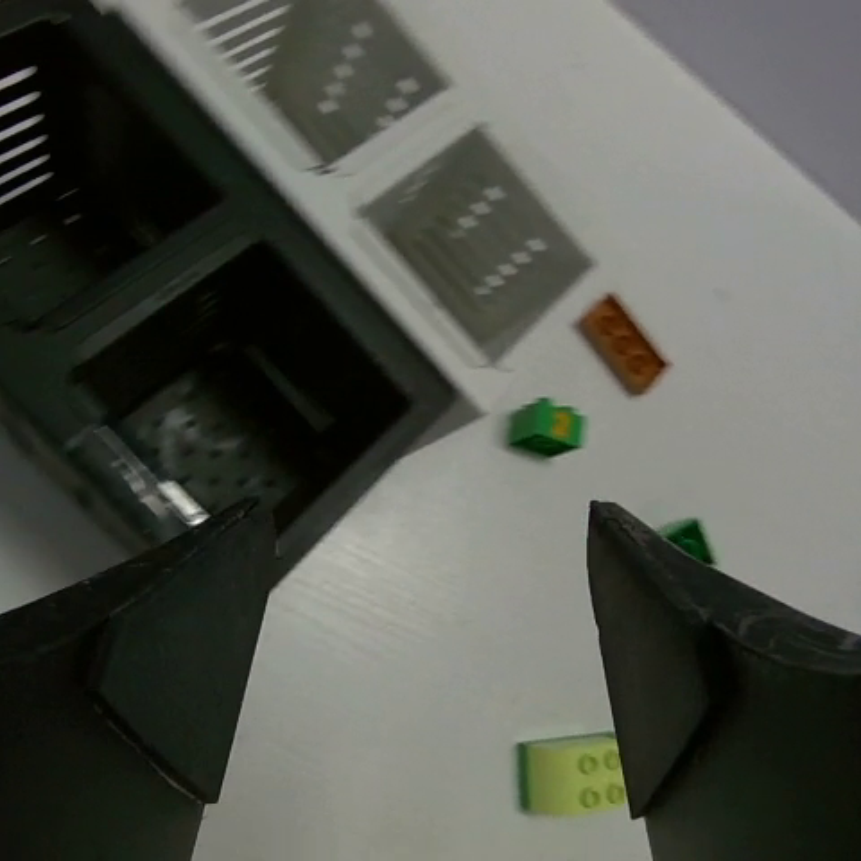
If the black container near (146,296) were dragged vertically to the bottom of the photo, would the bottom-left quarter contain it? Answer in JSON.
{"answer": "yes"}

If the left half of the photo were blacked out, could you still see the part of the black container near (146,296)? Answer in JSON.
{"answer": "no"}

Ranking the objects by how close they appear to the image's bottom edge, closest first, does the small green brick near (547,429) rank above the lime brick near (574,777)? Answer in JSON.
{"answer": "no"}

